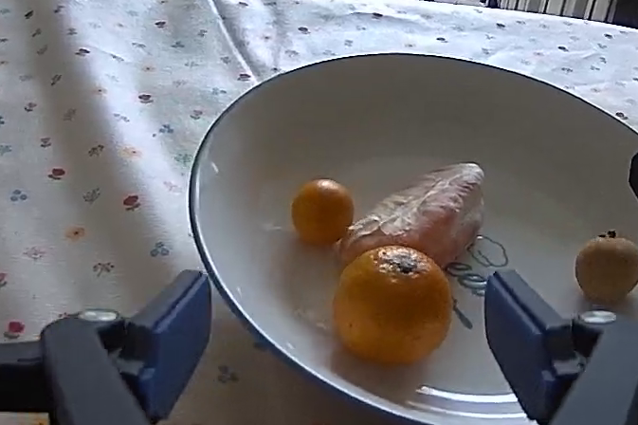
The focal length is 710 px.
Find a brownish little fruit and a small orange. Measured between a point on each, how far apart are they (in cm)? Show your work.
Brownish little fruit: at (610, 267), depth ≈ 24.9 cm
Small orange: at (323, 211), depth ≈ 25.9 cm
Difference in the image plane ≈ 11.0 cm
Depth difference = 25.9 − 24.9 = 1.0 cm
Total distance = √(difference in the image plane² + depth difference²) = √(11.0² + 1.0²) = 11.0 cm
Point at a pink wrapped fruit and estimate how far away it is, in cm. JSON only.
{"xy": [418, 212], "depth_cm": 26.0}
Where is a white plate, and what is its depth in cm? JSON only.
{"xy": [459, 92], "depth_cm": 33.1}
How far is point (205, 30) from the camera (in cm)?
41.0
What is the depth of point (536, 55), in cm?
44.7
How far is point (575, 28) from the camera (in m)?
0.498
